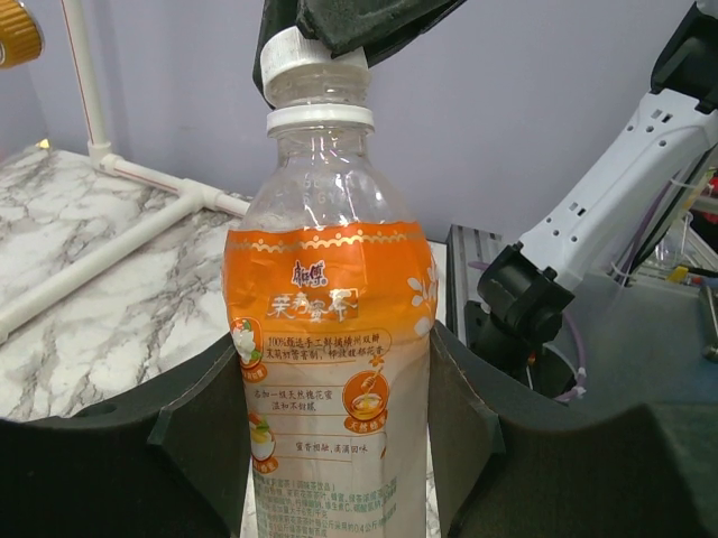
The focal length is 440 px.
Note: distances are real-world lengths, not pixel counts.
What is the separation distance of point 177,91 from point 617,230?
66.4 cm

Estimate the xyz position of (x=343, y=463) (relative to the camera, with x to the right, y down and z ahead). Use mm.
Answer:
(-5, 47, 109)

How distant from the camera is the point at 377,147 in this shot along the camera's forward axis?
71.5 centimetres

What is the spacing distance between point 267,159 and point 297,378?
70.0 cm

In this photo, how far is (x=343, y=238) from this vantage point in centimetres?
10.5

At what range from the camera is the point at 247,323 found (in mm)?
109

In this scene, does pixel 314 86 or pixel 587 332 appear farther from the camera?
pixel 587 332

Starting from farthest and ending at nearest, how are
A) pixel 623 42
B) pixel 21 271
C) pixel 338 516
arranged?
pixel 623 42, pixel 21 271, pixel 338 516

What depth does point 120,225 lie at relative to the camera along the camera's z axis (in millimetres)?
617

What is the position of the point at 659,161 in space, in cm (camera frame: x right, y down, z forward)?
(26.3, -10.0, 38.6)

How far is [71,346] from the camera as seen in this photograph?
0.44m

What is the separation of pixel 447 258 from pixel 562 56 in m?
0.33

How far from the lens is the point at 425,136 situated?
0.69m

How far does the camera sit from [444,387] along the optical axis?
4.16 inches

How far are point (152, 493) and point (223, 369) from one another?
0.04m

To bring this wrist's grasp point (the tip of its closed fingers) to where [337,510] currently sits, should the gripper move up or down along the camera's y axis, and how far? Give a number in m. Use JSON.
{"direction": "down", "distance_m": 0.041}

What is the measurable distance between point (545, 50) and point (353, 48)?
60.0 cm

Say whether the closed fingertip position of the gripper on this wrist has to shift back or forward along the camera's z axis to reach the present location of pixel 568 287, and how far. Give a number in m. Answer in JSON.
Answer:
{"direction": "forward", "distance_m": 0.287}

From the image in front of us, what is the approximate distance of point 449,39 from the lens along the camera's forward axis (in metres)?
0.61

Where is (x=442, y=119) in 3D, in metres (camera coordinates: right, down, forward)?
(0.123, -0.239, 0.676)

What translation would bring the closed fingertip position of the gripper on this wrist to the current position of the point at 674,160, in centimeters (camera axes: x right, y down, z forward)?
(28.7, -12.1, 24.1)

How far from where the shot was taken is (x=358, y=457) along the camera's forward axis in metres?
0.11

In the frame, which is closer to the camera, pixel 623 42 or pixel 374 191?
pixel 374 191

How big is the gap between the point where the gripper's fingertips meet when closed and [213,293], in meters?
0.43

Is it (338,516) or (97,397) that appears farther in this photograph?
(97,397)

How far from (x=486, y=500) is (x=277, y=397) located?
56 millimetres

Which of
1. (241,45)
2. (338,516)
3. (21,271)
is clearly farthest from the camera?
(241,45)
